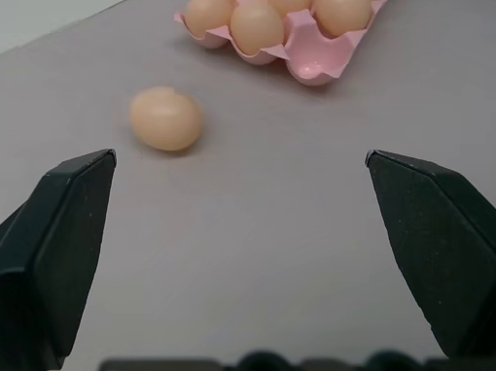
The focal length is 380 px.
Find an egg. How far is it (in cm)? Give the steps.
Pixel: (258, 29)
Opposite edges: (231, 34), (279, 15)
Apparent span = √((279 − 231)² + (34 − 15)²) = 52 px
Real span ≈ 3.7 cm
Distance from the camera = focal length × real span ÷ apparent span = 380 × 3.7 ÷ 52 = 27.0 cm
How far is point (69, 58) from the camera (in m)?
0.31
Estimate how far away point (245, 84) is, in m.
0.28
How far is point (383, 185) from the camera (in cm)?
9.4
